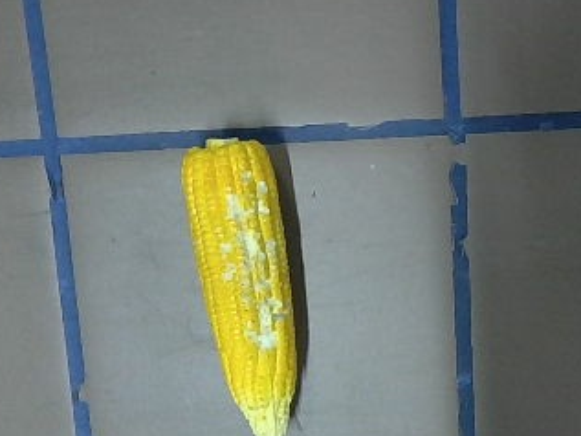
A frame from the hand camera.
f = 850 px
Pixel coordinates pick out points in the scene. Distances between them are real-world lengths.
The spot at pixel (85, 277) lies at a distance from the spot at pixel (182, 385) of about 9.0 cm.
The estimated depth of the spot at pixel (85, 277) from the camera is 54.1 cm.
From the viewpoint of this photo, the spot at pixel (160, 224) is 52.8 cm away.
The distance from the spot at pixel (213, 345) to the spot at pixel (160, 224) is 8.2 cm.
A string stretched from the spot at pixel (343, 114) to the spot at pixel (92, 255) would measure 17.7 cm.
